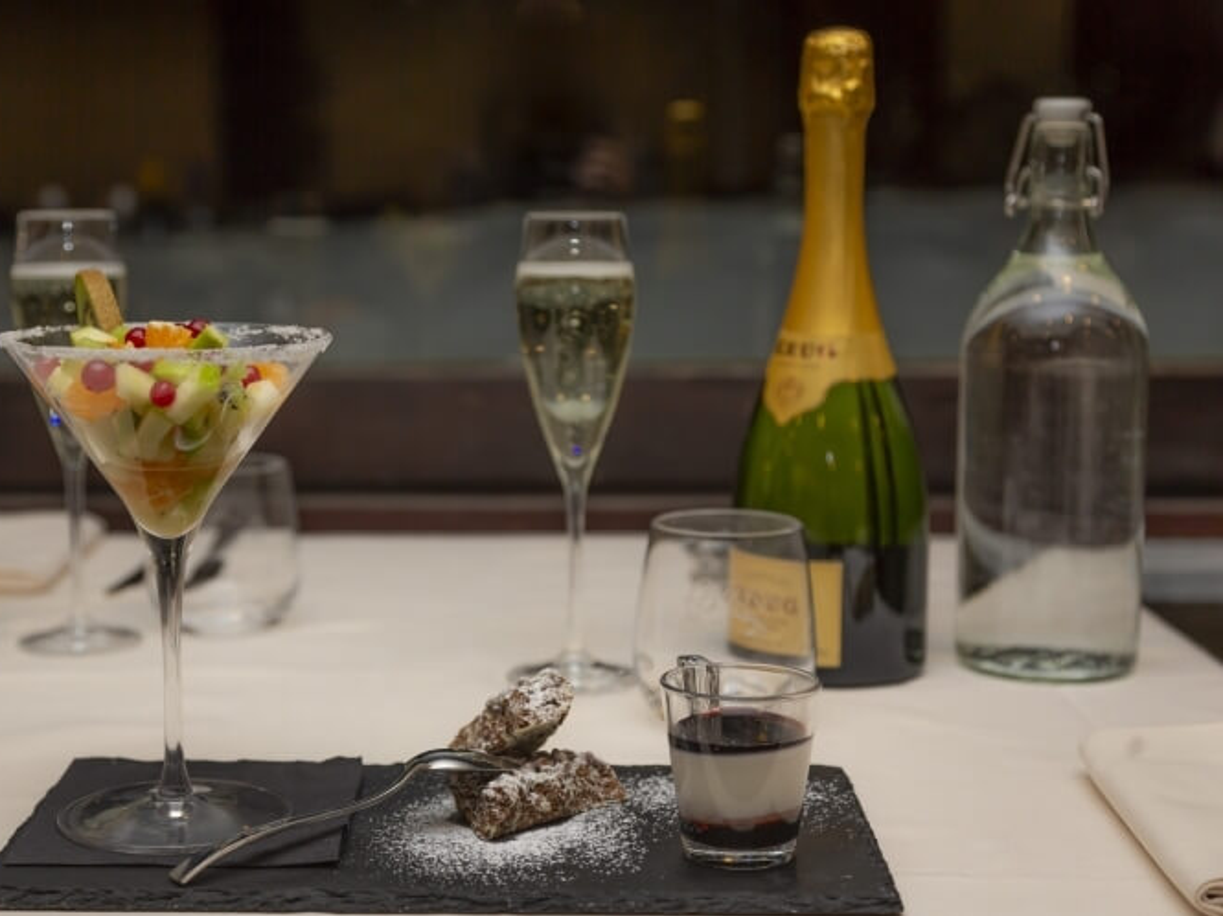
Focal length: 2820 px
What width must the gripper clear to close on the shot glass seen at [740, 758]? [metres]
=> ~0.050 m.
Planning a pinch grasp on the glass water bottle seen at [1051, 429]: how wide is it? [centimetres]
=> ~8.5 cm.
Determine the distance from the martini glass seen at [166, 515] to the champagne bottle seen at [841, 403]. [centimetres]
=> ~38.3 cm.
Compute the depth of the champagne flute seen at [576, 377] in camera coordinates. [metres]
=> ~1.305 m.
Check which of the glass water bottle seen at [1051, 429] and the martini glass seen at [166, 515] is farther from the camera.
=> The glass water bottle.
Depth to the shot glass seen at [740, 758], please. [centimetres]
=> ~103.3 cm.
